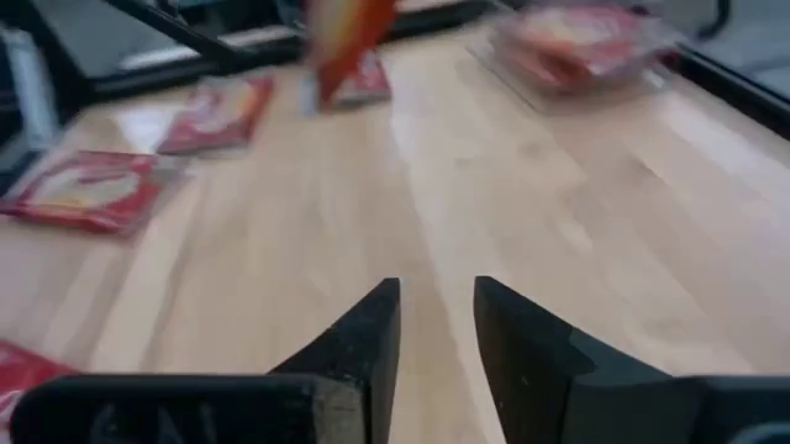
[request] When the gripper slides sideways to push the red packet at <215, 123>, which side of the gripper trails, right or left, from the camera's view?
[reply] Right.
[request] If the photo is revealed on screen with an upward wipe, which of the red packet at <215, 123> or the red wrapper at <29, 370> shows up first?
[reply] The red wrapper.
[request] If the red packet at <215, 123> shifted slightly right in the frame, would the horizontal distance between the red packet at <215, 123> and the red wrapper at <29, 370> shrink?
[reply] No.
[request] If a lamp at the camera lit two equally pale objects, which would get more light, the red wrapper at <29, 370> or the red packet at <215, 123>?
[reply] The red wrapper.
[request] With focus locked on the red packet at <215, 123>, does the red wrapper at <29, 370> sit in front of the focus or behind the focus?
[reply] In front of the focus.
